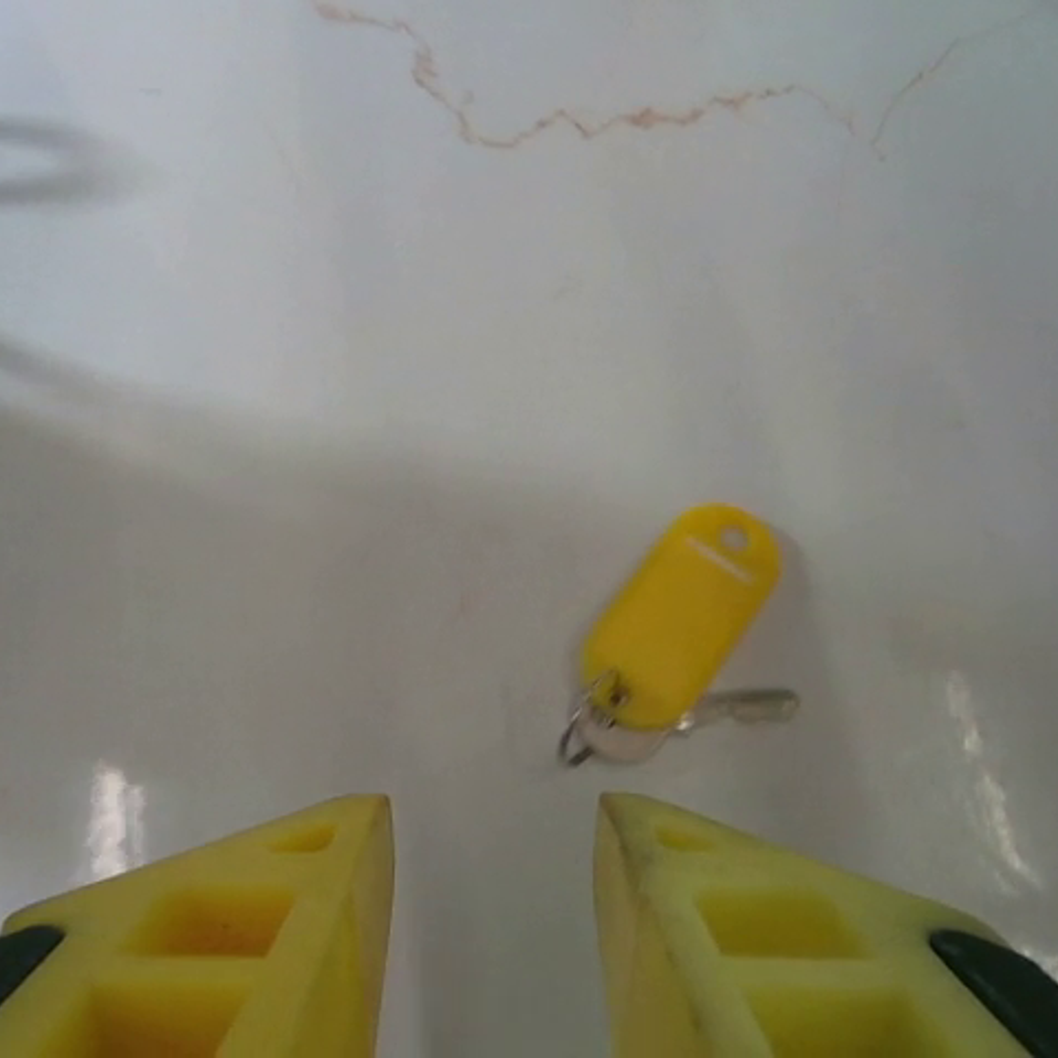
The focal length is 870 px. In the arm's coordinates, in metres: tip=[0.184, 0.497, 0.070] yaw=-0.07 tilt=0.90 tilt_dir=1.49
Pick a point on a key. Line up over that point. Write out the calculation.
Key: pixel (679, 616)
Going straight down, the gripper lands at: (486, 870)
Error right in the image ~ 0.035 m
Error up in the image ~ 0.044 m
Image right, in the arm's axes = (cos(yaw), sin(yaw)) = (cos(-0.07), sin(-0.07)) = (0.998, -0.070)
Image up, in the arm's axes = (-sin(yaw), cos(yaw)) = (0.070, 0.998)
Move = error right * image right + error up * image up = 0.035 * (0.998, -0.070) + 0.044 * (0.070, 0.998) = (0.038, 0.041) m
New position = tip + move = (0.184, 0.497) + (0.038, 0.041) = (0.222, 0.538) m
Distance to move = sqrt(0.038**2 + 0.041**2) = 0.056 m
Lined up before the move (within 0.02 m)? 0.056 >= 0.02, so no
